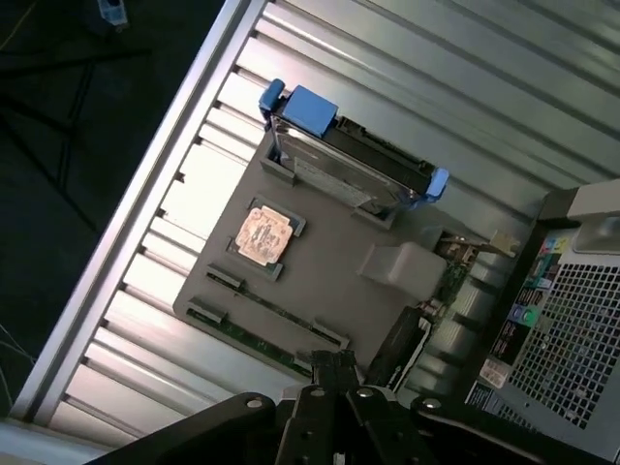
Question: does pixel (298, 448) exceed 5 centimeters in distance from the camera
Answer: yes

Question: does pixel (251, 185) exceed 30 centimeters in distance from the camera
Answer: yes

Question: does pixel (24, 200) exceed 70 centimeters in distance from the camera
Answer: yes

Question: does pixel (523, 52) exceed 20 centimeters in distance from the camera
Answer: yes

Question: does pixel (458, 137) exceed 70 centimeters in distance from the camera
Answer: no

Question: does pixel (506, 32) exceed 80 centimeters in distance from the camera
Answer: no

